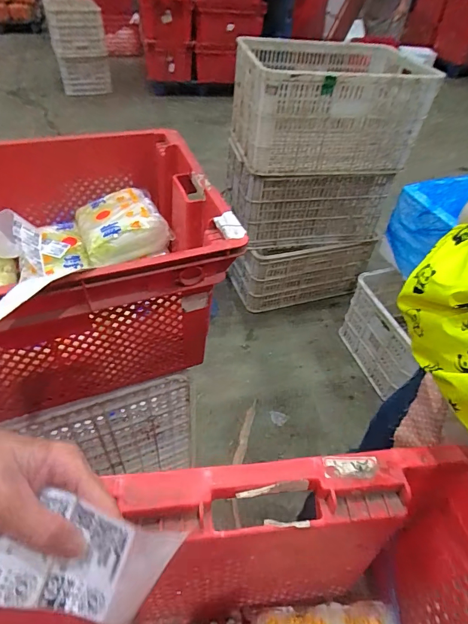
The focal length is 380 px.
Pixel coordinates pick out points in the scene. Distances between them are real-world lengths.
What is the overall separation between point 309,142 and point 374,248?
58.8 centimetres

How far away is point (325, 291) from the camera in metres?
1.74

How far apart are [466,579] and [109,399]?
1.987 feet

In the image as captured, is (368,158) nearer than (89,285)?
No

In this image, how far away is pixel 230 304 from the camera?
169.3 centimetres

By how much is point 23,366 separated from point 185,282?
0.924ft

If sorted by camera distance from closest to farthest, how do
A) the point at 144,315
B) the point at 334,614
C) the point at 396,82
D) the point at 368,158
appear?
the point at 334,614 < the point at 144,315 < the point at 396,82 < the point at 368,158

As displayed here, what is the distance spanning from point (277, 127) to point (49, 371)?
0.96 metres

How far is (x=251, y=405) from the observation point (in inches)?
53.63

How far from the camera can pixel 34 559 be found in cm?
21.7

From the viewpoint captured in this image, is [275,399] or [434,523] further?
[275,399]

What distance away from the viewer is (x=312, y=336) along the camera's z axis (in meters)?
1.63

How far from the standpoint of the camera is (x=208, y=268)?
56.1 centimetres

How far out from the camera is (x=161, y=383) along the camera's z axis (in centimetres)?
77.7

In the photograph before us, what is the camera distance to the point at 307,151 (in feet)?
4.23

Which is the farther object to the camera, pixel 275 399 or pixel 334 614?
pixel 275 399

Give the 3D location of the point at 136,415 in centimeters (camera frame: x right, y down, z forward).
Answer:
(-20.8, 22.1, 81.8)

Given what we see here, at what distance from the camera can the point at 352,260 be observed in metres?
1.65

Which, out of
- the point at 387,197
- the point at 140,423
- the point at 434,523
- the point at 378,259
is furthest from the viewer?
the point at 378,259

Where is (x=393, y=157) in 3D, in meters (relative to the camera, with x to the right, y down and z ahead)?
(0.546, -0.530, 1.307)

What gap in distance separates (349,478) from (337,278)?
1.46 metres

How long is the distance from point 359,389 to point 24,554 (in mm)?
1397

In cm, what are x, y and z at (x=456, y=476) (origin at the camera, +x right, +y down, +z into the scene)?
(21.1, 15.7, 36.3)
